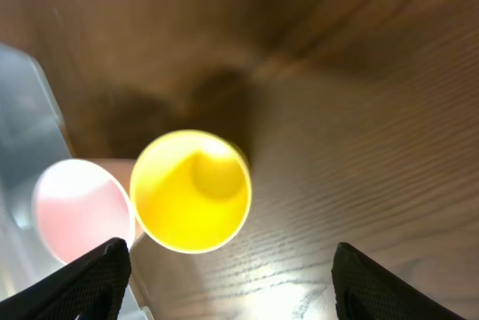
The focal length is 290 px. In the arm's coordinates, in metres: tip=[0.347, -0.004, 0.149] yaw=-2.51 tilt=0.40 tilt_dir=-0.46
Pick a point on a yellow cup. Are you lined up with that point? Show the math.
Yellow cup: pixel (191, 182)
Going straight down, the gripper lands at: (263, 187)
Error right in the image ≈ -0.064 m
Error up in the image ≈ 0.002 m
Image right, in the arm's axes = (cos(yaw), sin(yaw)) = (cos(-2.51), sin(-2.51)) = (-0.807, -0.590)
Image up, in the arm's axes = (-sin(yaw), cos(yaw)) = (0.590, -0.807)
Move = error right × image right + error up × image up = -0.064 × (-0.807, -0.590) + 0.002 × (0.590, -0.807) = (0.053, 0.036) m
Goal = tip + move = (0.347, -0.004) + (0.053, 0.036) = (0.400, 0.032) m
Distance to move = √(0.053² + 0.036²) = 0.064 m
Lined up (within 0.02 m)? 0.064 ≥ 0.02, so no
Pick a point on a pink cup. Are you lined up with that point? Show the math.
Pink cup: pixel (82, 208)
Going straight down, the gripper lands at: (263, 187)
Error right in the image ≈ -0.138 m
Error up in the image ≈ -0.014 m
Image right, in the arm's axes = (cos(yaw), sin(yaw)) = (cos(-2.51), sin(-2.51)) = (-0.807, -0.590)
Image up, in the arm's axes = (-sin(yaw), cos(yaw)) = (0.590, -0.807)
Move = error right × image right + error up × image up = -0.138 × (-0.807, -0.590) + (-0.014) × (0.590, -0.807) = (0.103, 0.093) m
Goal = tip + move = (0.347, -0.004) + (0.103, 0.093) = (0.450, 0.089) m
Distance to move = √(0.103² + 0.093²) = 0.139 m
Lined up (within 0.02 m)? 0.139 ≥ 0.02, so no
